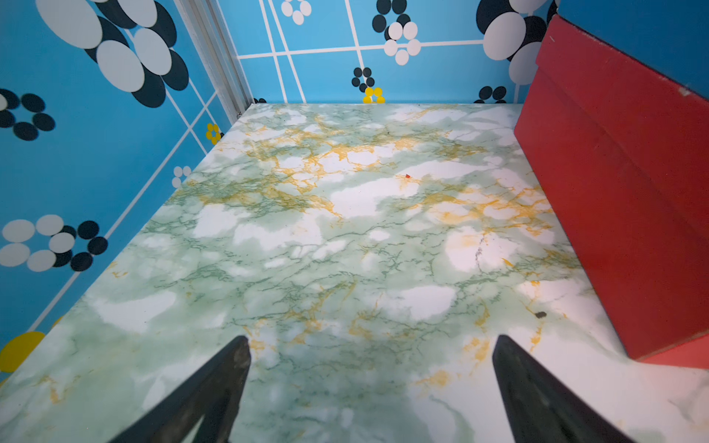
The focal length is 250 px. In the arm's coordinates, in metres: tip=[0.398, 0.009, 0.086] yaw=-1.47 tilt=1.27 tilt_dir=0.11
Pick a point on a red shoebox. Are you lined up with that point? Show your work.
Red shoebox: at (613, 192)
Where the gripper would land if it went straight down: (372, 395)
Offset right in the picture ≈ 0.168 m
Offset up in the picture ≈ 0.094 m
Picture right, in the arm's axes = (cos(yaw), sin(yaw)) = (cos(-1.47), sin(-1.47)) = (0.101, -0.995)
Picture up, in the arm's axes = (-sin(yaw), cos(yaw)) = (0.995, 0.101)
Move = offset right * picture right + offset up * picture up = 0.168 * (0.101, -0.995) + 0.094 * (0.995, 0.101) = (0.110, -0.158) m
Target = tip + move = (0.398, 0.009) + (0.110, -0.158) = (0.508, -0.149) m
Distance to move = sqrt(0.110^2 + (-0.158)^2) = 0.193 m
Lined up (within 0.02 m)? 0.193 >= 0.02, so no
